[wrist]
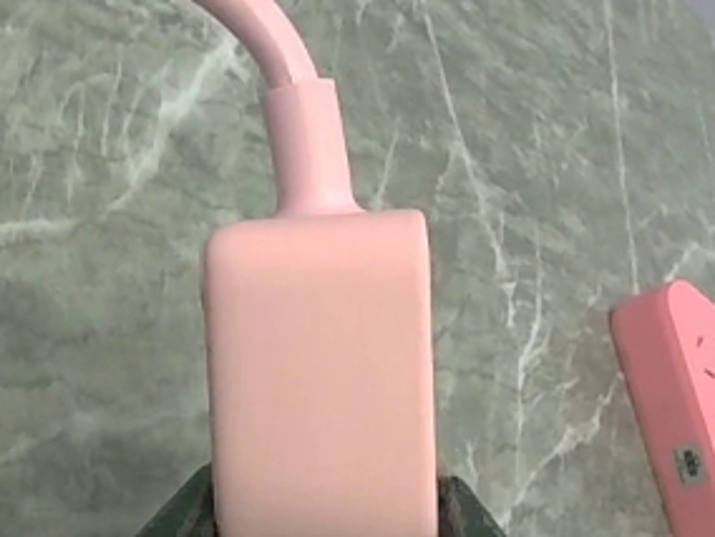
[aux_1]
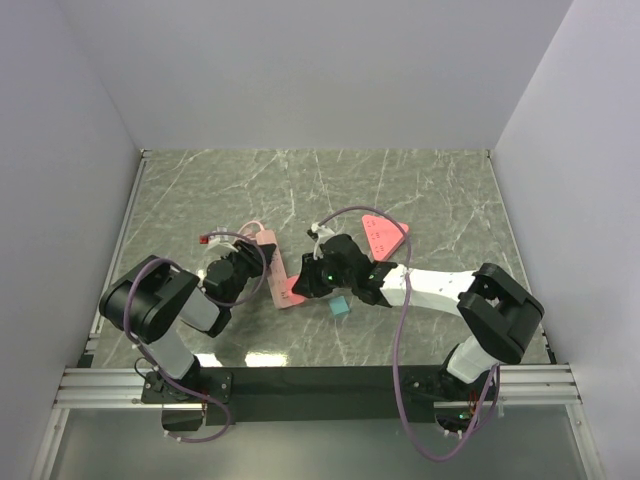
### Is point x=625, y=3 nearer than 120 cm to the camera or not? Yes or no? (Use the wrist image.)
yes

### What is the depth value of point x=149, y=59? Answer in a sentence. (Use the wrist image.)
I'd estimate 26.3 cm.

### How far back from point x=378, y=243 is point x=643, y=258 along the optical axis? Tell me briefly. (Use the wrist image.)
34.9 cm farther.

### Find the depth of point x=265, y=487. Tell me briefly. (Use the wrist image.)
11.3 cm from the camera.

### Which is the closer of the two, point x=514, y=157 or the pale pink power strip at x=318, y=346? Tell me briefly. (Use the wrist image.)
Closer: the pale pink power strip at x=318, y=346

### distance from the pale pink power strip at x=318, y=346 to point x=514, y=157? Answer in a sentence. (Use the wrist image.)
I get 29.9 cm.

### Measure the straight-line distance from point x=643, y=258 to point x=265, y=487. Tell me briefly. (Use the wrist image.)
~38.3 cm

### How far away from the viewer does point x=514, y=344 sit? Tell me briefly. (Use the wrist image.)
About 34.7 cm.

